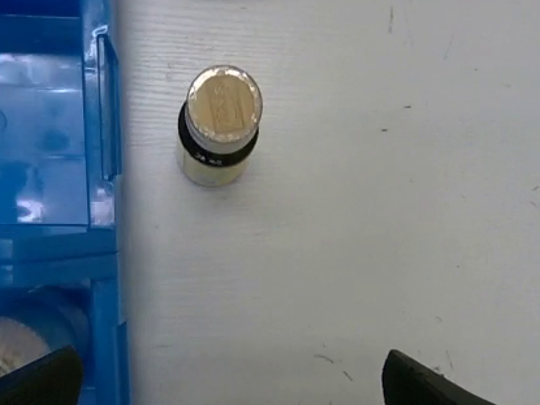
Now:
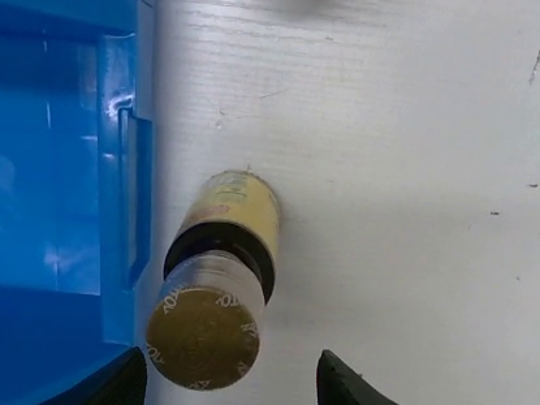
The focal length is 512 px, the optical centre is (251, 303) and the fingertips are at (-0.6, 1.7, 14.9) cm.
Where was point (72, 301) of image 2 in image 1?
[56, 226]
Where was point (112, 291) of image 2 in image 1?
[97, 179]
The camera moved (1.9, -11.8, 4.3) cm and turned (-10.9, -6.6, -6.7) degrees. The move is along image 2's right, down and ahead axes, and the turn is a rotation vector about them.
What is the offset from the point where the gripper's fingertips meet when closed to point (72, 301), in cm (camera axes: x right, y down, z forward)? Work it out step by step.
Same point in image 1: (56, 226)
Lens distortion: small
Corrected for the turn = (56, 226) rotated by (10.9, 6.6, 6.7) degrees = (129, 107)
Shift in y = 107 - 301 = -194 px
Pixels from centre = 107 - 303 = -196 px
Depth = (focal length · move down - pixels from centre · move ahead) / shift = (512 · (-11.8) - (-196) · 4.3) / (-194) = (-6041.6 - (-842.8)) / (-194) = -5198.8 / (-194) = 26.8 cm
Right of the camera = (x - centre x) · depth / focal length = (72 - 251) · 26.8 / 512 = -9.4 cm
Down from the camera = (y - centre y) · depth / focal length = (301 - 303) · 26.8 / 512 = -0.1 cm
From the fingertips = (right, down, depth) - fingertips = (-9.4, -0.1, 26.8) - (-0.6, 1.7, 14.9) = (-8.8, -1.8, 11.9) cm
If I closed now, would that point be between the fingertips? no
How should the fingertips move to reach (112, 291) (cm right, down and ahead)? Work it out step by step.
Same point in image 1: (97, 179)
Lens distortion: small
Corrected for the turn = (97, 179) rotated by (10.9, 6.6, 6.7) degrees = (173, 60)
Shift in y = 60 - 291 = -231 px
Pixels from centre = 60 - 303 = -243 px
Depth = (focal length · move down - pixels from centre · move ahead) / shift = (512 · (-11.8) - (-243) · 4.3) / (-231) = (-6041.6 - (-1044.9)) / (-231) = -4996.7 / (-231) = 21.6 cm
Right of the camera = (x - centre x) · depth / focal length = (112 - 251) · 21.6 / 512 = -5.9 cm
Down from the camera = (y - centre y) · depth / focal length = (291 - 303) · 21.6 / 512 = -0.5 cm
From the fingertips = (right, down, depth) - fingertips = (-5.9, -0.5, 21.6) - (-0.6, 1.7, 14.9) = (-5.3, -2.2, 6.7) cm
If I closed now, would that point be between the fingertips? no
